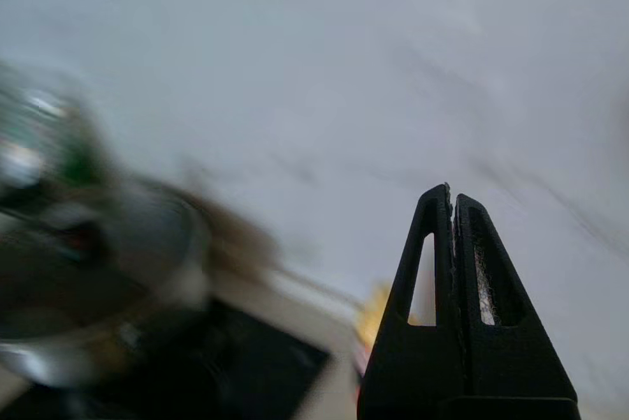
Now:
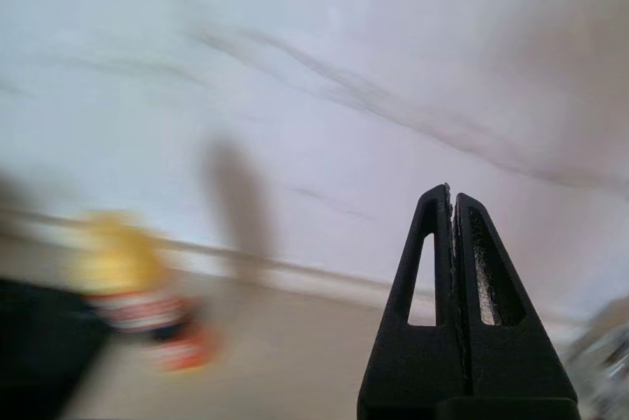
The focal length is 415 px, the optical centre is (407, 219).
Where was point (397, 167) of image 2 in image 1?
[604, 276]
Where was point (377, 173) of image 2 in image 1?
[583, 278]
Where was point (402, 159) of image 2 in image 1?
[611, 271]
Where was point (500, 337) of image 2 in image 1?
on the gripper
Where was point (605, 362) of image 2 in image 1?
out of view
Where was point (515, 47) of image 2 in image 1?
out of view
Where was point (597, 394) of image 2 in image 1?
out of view
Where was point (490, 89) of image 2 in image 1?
out of view
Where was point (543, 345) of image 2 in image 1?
on the gripper
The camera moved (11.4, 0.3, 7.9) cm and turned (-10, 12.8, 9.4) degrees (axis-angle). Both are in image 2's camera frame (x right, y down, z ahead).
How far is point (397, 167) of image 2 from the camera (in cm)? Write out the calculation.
Match in image 1: (604, 276)
Lens distortion: small
Corrected for the turn = (604, 276) rotated by (10, -12.8, -9.4) degrees = (500, 179)
Disparity in x = 500 - 397 = 103 px
Pixels from centre = 500 - 407 = 93 px
Depth = (focal length * move right - pixels from centre * move ahead) / disparity = (415 * 11.4 - 93 * 7.9) / 103 = (4731 - 734.7) / 103 = 3996.3 / 103 = 38.8 cm
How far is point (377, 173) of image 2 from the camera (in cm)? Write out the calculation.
Match in image 1: (583, 278)
Lens distortion: small
Corrected for the turn = (583, 278) rotated by (10, -12.8, -9.4) degrees = (482, 184)
Disparity in x = 482 - 377 = 105 px
Pixels from centre = 482 - 407 = 75 px
Depth = (focal length * move right - pixels from centre * move ahead) / disparity = (415 * 11.4 - 75 * 7.9) / 105 = (4731 - 592.5) / 105 = 4138.5 / 105 = 39.4 cm
